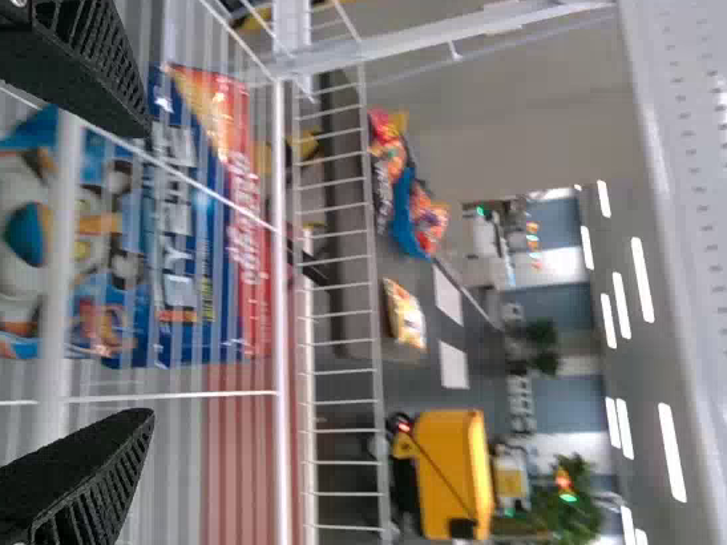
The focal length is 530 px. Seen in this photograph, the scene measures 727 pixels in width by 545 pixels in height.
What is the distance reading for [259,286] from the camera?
51.3 centimetres

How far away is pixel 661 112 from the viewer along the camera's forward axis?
0.430 meters

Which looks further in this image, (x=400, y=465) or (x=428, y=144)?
(x=400, y=465)

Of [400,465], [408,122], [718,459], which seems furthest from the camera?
[400,465]

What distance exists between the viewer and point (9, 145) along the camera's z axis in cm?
46.1

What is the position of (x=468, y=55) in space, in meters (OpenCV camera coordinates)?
(0.341, -0.708, 1.693)

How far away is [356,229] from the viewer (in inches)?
52.15

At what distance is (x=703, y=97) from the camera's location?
1.381 ft

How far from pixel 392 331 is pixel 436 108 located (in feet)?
2.694

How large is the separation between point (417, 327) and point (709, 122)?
1.175 m

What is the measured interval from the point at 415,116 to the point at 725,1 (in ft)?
4.736

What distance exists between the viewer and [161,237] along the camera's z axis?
1.470 feet

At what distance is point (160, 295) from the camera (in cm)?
44.6

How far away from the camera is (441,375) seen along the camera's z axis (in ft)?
19.611

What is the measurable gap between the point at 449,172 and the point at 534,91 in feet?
1.704

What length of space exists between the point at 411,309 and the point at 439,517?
2137 mm

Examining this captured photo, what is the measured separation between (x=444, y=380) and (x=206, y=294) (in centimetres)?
585.1

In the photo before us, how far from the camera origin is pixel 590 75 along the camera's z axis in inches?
64.29

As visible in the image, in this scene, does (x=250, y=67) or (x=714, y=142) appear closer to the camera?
(x=714, y=142)

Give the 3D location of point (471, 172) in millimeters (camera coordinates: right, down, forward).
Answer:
(438, -411, 2137)

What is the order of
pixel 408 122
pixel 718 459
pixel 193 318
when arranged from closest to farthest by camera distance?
pixel 718 459
pixel 193 318
pixel 408 122

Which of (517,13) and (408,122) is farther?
(408,122)

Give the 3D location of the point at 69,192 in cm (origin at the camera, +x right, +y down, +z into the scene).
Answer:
(-16.4, -4.5, 29.0)
